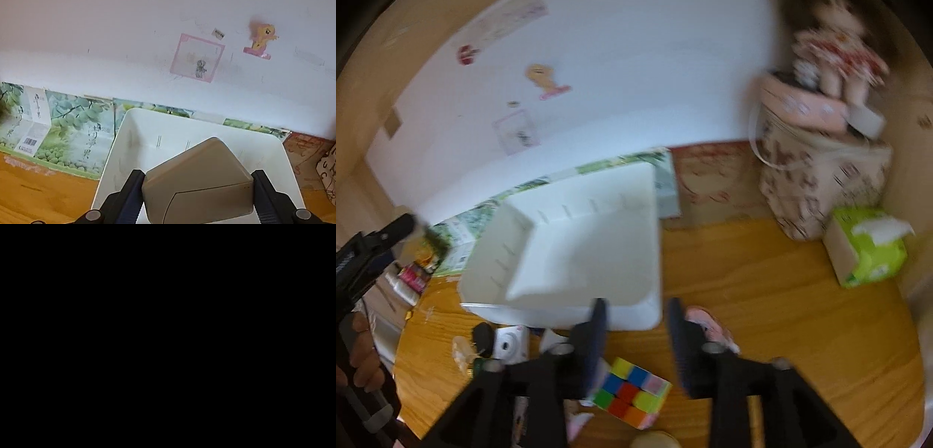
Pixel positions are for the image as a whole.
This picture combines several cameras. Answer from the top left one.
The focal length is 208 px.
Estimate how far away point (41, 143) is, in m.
0.342
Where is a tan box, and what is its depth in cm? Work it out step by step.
Pixel: (196, 184)
Edges: (142, 197), (247, 171)
Size in the image = sqrt((247 - 142)^2 + (197 - 171)^2) = 108 px
Actual size: about 5.5 cm
Distance = focal length * actual size / size in the image = 208 * 5.5 / 108 = 10.6 cm
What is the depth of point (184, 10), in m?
0.274
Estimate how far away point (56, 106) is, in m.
0.357
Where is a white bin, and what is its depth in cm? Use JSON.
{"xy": [128, 131], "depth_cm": 37.4}
